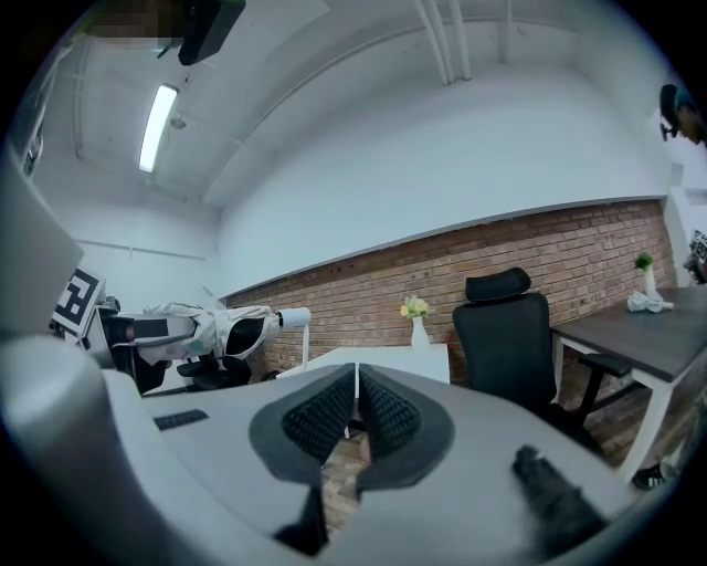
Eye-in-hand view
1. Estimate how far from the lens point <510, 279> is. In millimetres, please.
680
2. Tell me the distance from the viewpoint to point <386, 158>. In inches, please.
41.5
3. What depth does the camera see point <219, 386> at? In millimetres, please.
1356
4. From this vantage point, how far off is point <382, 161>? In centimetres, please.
106.3
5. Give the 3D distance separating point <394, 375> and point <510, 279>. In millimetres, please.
979
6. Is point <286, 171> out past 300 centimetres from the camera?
No.
